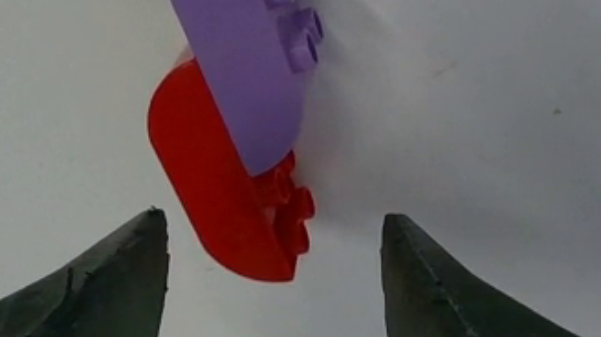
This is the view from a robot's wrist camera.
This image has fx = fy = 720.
With y growing downward, would a filter keeping objects whose y is greater than the y of the lilac curved brick at (x=231, y=41) keep the red curved brick at (x=229, y=195)?
yes

Picture a shutter sliding down over the image from the top. Which gets covered first: the lilac curved brick at (x=231, y=41) or the red curved brick at (x=229, y=195)?
the lilac curved brick

